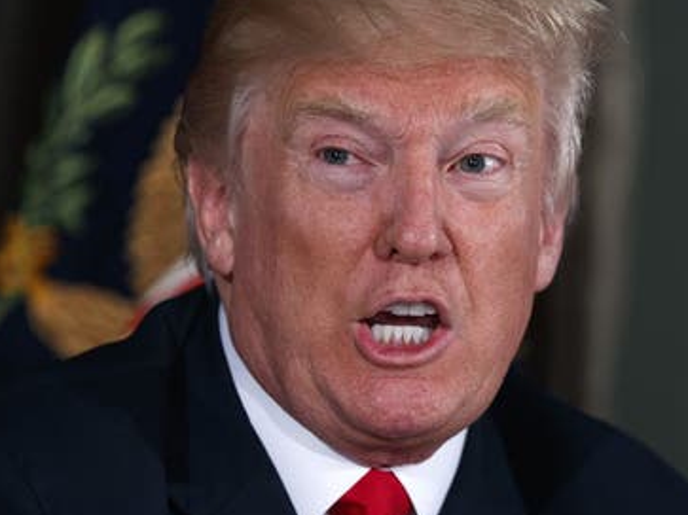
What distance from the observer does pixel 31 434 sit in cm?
348

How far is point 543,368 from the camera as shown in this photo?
6570mm

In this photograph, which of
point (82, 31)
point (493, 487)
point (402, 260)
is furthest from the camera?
point (82, 31)

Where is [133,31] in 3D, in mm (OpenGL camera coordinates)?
(-378, 407, -5896)

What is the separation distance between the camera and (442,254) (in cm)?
338

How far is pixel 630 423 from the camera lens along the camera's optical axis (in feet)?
25.7

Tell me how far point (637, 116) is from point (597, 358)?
0.68m

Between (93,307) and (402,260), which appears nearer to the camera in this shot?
(402,260)

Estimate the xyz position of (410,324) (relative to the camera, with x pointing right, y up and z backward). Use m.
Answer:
(0.07, -0.07, -3.47)

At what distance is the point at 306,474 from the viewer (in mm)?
3665

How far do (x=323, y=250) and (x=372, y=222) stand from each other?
2.7 inches

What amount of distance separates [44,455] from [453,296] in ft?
1.52

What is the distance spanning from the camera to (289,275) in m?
3.47

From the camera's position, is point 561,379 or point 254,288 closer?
point 254,288

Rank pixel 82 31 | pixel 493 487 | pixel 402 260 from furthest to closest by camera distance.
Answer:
pixel 82 31 → pixel 493 487 → pixel 402 260

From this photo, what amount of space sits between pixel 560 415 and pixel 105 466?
2.79 ft

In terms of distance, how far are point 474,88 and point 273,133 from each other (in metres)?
0.23

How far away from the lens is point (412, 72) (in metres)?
3.36

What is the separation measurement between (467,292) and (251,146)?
300mm

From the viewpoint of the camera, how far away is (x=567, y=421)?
4.13 metres

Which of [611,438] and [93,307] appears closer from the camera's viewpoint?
[611,438]

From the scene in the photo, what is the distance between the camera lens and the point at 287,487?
145 inches

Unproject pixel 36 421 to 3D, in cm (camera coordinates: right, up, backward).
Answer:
(-33, -18, -352)
